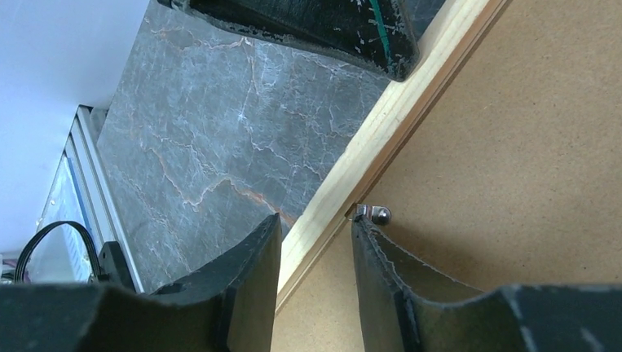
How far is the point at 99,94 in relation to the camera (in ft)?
1.523

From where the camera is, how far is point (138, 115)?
339 millimetres

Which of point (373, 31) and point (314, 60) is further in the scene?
point (314, 60)

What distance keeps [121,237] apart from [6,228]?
317 mm

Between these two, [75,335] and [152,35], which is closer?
[75,335]

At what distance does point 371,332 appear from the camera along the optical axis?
0.304 feet

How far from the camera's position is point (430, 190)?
135 millimetres

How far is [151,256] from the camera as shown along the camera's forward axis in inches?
11.89

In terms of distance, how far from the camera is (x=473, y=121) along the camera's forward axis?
126 mm

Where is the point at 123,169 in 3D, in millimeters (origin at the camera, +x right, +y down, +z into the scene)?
(-186, -7, 353)

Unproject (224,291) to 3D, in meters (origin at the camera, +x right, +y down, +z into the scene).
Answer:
(-0.017, 0.023, 0.071)

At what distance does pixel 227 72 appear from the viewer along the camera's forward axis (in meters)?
0.247

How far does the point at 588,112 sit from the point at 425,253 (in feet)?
0.229

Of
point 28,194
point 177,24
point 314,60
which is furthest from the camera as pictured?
point 28,194

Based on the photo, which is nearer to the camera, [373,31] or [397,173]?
[373,31]

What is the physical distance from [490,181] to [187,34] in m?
0.259

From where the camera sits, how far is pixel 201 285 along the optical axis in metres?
0.075

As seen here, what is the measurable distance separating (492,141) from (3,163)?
572mm

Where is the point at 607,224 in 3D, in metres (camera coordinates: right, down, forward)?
(0.086, 0.014, 0.099)

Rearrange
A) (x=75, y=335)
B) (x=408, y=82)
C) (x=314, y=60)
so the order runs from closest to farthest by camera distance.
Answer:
1. (x=75, y=335)
2. (x=408, y=82)
3. (x=314, y=60)

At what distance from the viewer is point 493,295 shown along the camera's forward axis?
35mm

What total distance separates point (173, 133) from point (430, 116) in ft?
0.731

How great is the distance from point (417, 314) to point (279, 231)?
0.089 meters
